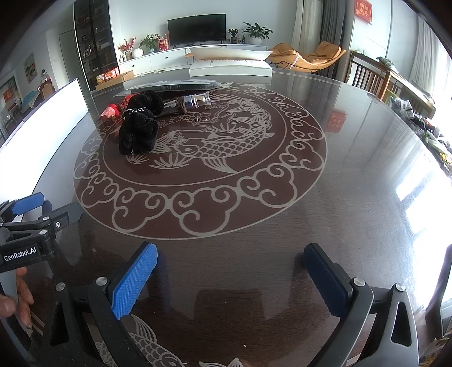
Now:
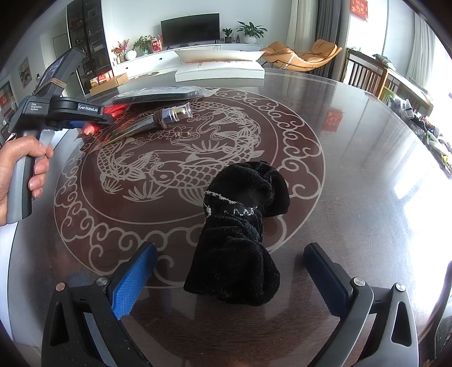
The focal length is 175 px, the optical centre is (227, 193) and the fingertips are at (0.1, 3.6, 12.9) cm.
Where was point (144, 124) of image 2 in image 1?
[166, 108]
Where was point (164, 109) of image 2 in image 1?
[186, 96]
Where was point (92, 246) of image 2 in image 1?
[117, 208]
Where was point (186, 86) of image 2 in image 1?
[202, 79]
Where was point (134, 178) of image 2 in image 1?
[160, 151]
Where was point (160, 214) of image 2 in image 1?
[186, 178]
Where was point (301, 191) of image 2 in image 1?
[307, 164]
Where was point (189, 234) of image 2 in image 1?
[214, 193]
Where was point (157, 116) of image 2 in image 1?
[180, 101]
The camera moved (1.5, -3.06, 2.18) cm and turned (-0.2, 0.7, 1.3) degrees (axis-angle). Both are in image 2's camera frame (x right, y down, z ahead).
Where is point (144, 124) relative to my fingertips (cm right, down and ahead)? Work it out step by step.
Match in image 1: (166, 108)
Lens distortion: too large to triangulate
Depth ~ 19.0 cm
Right of the camera ~ -10.6 cm
Down from the camera ~ -8.8 cm
Offset = (right, down, depth) - fingertips = (-10.6, -8.8, 19.0) - (0.1, 3.6, 12.9) = (-10.7, -12.4, 6.1) cm
Between the fingers? no
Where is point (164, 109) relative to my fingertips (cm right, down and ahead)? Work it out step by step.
Match in image 1: (186, 96)
Lens distortion: too large to triangulate
Depth ~ 18.9 cm
Right of the camera ~ -7.9 cm
Down from the camera ~ -10.5 cm
Offset = (right, down, depth) - fingertips = (-7.9, -10.5, 18.9) - (0.1, 3.6, 12.9) = (-8.0, -14.1, 6.0) cm
Between the fingers? no
